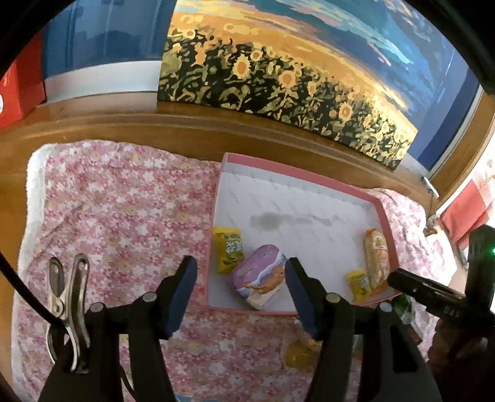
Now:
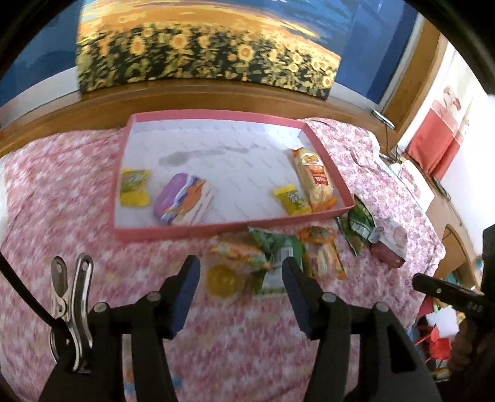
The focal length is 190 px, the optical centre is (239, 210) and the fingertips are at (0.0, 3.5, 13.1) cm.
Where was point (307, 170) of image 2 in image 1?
[375, 254]
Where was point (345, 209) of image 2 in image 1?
[394, 296]
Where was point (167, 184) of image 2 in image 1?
[254, 252]
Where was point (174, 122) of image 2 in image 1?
[267, 173]
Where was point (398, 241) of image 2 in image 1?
[422, 324]
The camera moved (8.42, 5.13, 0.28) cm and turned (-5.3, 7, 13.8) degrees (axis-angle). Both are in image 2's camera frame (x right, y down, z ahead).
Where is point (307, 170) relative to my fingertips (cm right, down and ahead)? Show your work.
In image 1: (375, 254)
Lens distortion: too large to triangulate
Depth by eye ≈ 24.1 cm
Right of the camera ≈ 9.2 cm
Down from the camera ≈ -5.5 cm
From the fingertips = (right, down, depth) − fingertips = (9.2, -5.5, 24.1) − (0.0, 3.5, 13.1) = (9.2, -9.0, 11.0) cm
Between the fingers? no
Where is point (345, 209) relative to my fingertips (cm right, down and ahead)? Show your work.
In image 1: (394, 296)
Lens distortion: too large to triangulate
Depth by eye ≈ 21.0 cm
Right of the camera ≈ 13.3 cm
Down from the camera ≈ -0.2 cm
From the fingertips = (right, down, depth) − fingertips = (13.3, -0.2, 21.0) − (0.0, 3.5, 13.1) = (13.3, -3.7, 7.9) cm
Between the fingers? no
